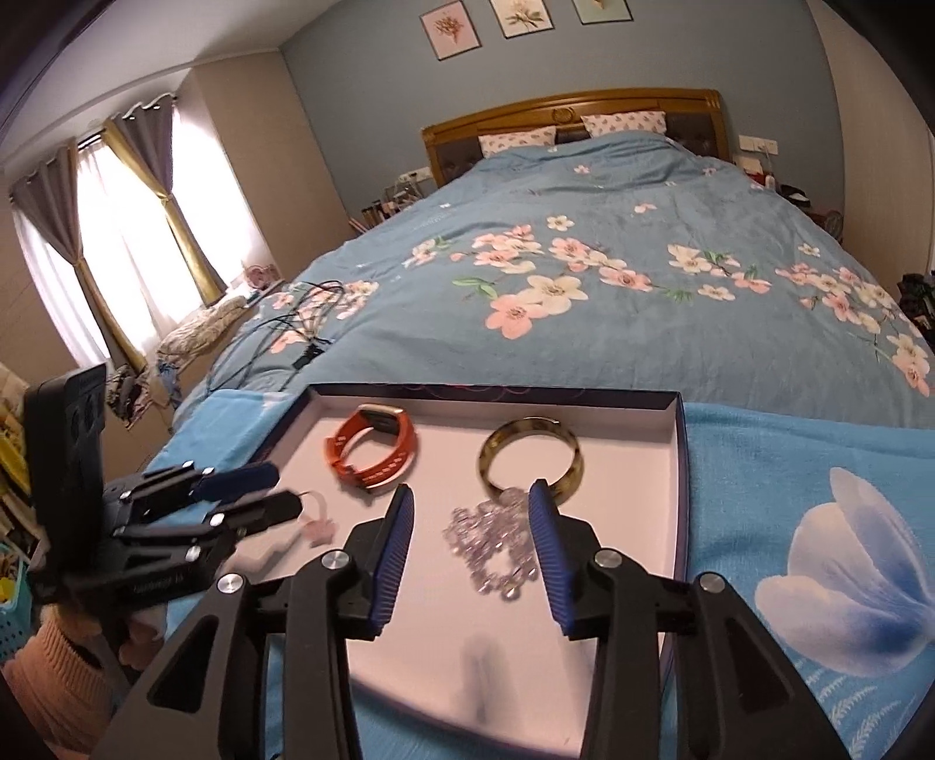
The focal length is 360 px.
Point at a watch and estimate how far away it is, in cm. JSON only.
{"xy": [378, 418], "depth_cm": 25.4}
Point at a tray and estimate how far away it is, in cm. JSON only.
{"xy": [488, 666], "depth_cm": 13.2}
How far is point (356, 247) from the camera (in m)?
1.144
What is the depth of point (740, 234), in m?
0.560
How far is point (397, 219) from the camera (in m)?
1.327
